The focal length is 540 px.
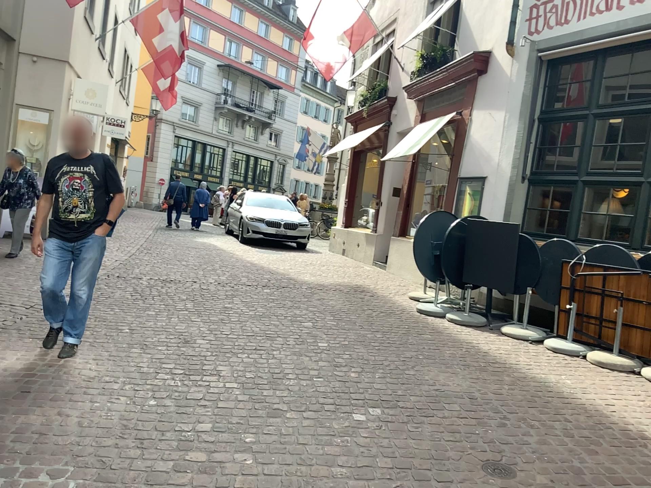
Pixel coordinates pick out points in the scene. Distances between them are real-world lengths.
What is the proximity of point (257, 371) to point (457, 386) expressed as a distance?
147 centimetres

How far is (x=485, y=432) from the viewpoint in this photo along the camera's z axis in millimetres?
3191

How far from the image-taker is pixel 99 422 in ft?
9.55

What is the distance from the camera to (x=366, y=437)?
300 cm

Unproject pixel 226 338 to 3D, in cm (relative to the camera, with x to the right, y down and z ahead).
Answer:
(-82, 82, 472)

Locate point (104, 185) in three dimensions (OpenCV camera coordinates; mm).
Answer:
(-1556, -423, 3908)

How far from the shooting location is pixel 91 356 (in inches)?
155

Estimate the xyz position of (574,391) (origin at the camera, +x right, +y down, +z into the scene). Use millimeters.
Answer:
(1918, 1110, 4094)

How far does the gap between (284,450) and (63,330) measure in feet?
7.11

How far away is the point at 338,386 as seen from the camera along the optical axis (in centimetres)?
375

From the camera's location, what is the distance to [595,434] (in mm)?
3305

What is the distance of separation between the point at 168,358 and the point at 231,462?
5.30 feet

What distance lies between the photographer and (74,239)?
3.85 meters

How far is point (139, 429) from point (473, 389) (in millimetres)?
2316

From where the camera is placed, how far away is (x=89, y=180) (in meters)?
3.81

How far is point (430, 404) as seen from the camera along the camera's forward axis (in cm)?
356
